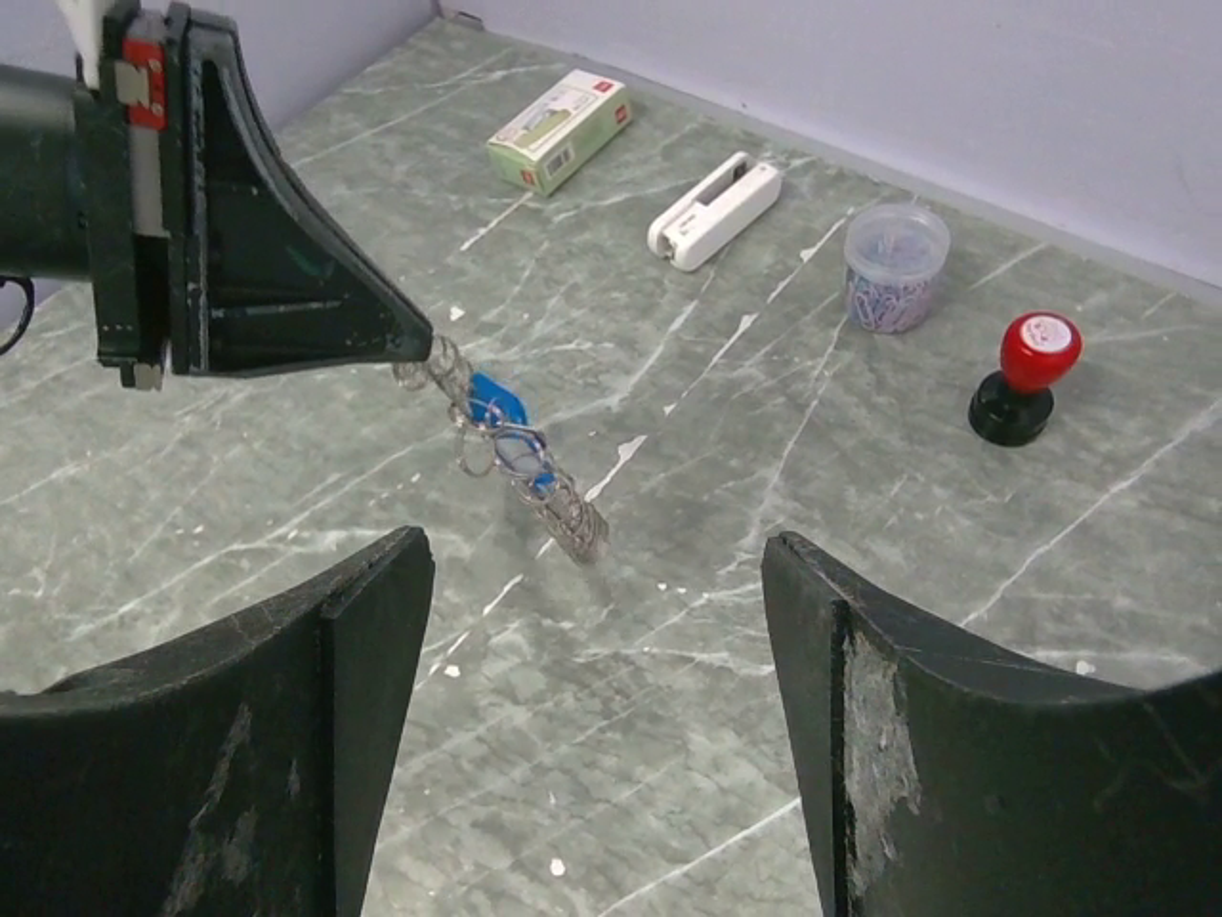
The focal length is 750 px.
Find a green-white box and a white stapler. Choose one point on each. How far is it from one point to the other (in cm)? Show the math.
Green-white box: pixel (558, 130), depth: about 57.7 cm
White stapler: pixel (715, 209), depth: about 51.8 cm
Offset in the image plane: about 13.9 cm
Depth offset = 57.7 - 51.8 = 5.9 cm
Straight-line distance = sqrt(offset in the image plane^2 + depth offset^2) = sqrt(13.9^2 + 5.9^2) = 15.1 cm
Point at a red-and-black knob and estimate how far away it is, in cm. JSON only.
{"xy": [1026, 375], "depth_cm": 37.9}
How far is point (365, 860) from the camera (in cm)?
11.1
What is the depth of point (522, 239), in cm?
57.2
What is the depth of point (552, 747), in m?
0.375
